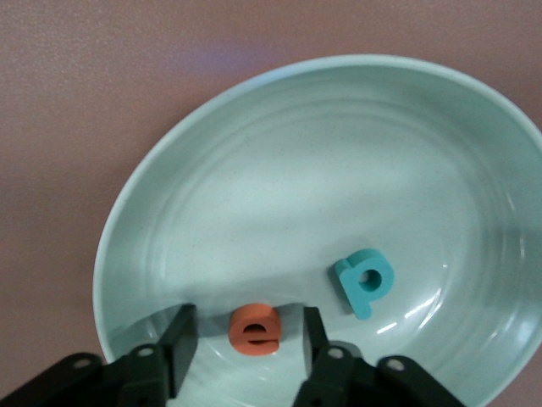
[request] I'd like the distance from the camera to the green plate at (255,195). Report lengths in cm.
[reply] It's about 14 cm away.
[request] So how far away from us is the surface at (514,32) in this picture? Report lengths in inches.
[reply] About 5 in.
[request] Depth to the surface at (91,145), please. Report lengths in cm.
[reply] 13 cm, roughly.
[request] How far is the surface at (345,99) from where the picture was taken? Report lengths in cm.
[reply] 12 cm from the camera.
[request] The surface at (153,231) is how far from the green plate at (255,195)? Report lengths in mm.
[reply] Straight line: 45 mm.
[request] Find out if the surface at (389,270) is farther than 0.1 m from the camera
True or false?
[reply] true
